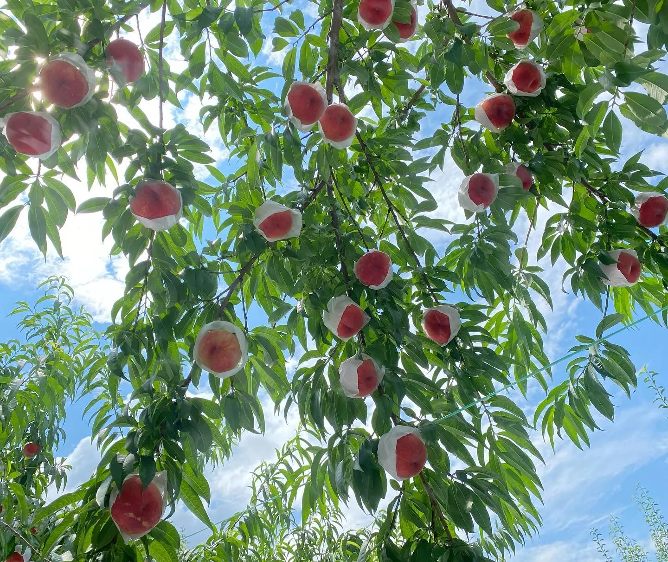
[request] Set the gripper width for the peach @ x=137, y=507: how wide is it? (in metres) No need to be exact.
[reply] 0.09 m.
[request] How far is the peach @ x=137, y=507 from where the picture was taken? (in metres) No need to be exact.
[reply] 0.89 m.
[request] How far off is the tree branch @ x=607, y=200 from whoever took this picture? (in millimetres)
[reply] 1298 mm.
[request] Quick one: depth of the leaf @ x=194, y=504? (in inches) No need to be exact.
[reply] 40 in.
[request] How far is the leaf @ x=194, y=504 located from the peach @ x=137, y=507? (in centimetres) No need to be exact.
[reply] 13 cm.
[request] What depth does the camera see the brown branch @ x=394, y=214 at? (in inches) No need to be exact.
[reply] 50 in.
